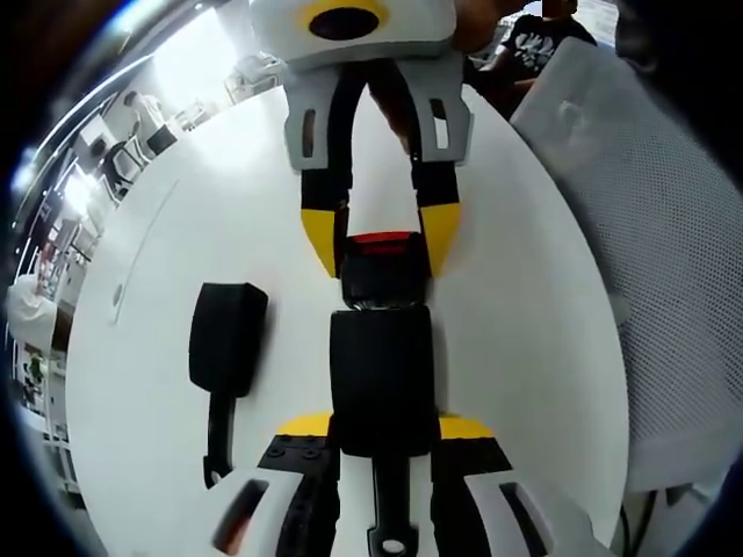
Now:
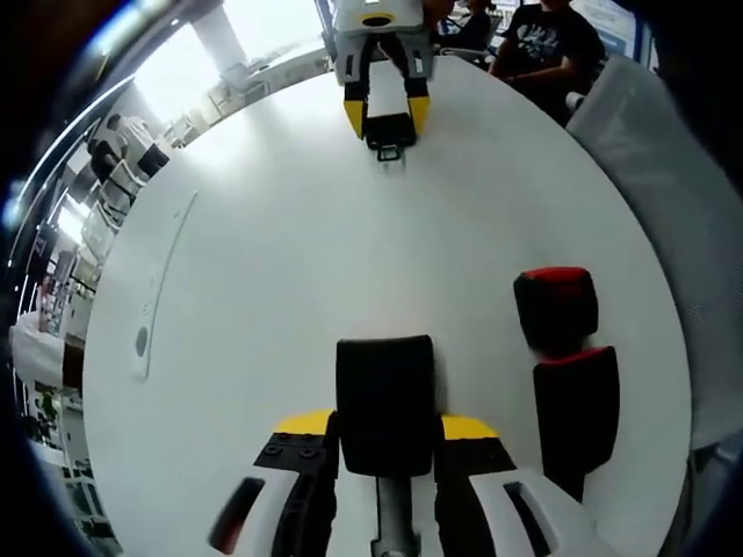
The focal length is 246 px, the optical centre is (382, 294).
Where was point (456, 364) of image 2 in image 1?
[281, 310]
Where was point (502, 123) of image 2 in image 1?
hidden
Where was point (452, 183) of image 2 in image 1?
hidden
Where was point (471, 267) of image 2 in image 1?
hidden
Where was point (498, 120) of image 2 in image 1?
hidden
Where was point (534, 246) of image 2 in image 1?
[394, 214]
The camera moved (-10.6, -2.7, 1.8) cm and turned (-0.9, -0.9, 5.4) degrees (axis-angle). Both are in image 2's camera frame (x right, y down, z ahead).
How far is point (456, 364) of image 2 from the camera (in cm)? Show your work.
Match in image 1: (281, 310)
Lens distortion: small
Corrected for the turn = (281, 310) rotated by (0.9, 0.9, -5.4) degrees = (287, 315)
Disparity in x = 287 − 456 = -169 px
Pixels from centre = 287 − 382 = -95 px
Depth = (focal length × move right − pixels from centre × move ahead) / disparity = (246 × (-10.6) − (-95) × 1.8) / (-169) = (-2607.6 − (-171)) / (-169) = -2436.6 / (-169) = 14.4 cm
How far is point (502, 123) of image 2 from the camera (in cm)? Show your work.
Match in image 1: hidden, so can't triangulate
Depth ≈ 21.9 cm
